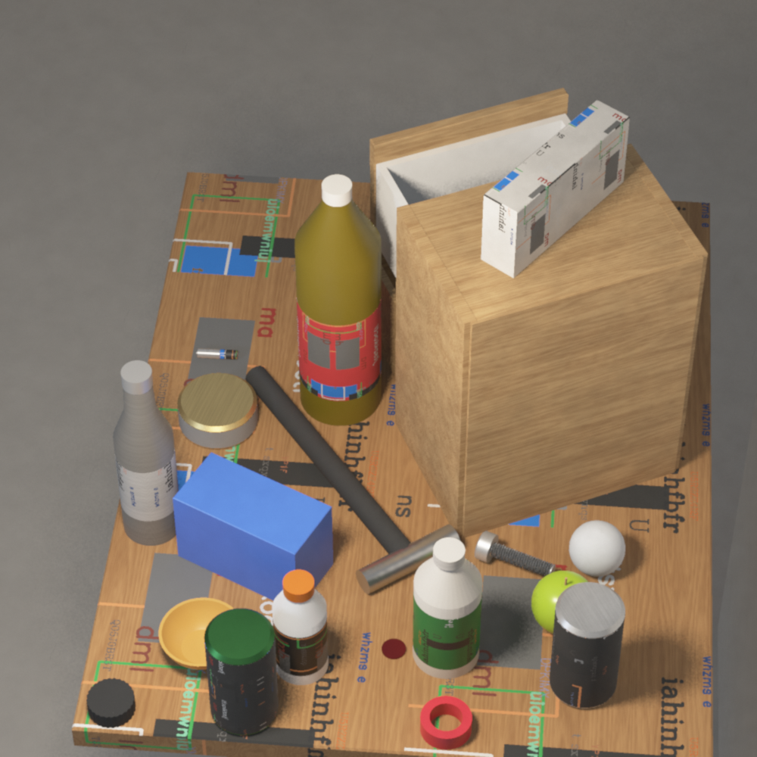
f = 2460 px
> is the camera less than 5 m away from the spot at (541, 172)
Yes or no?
yes
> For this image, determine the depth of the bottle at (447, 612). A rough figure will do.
2.3 m
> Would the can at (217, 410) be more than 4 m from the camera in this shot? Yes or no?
no
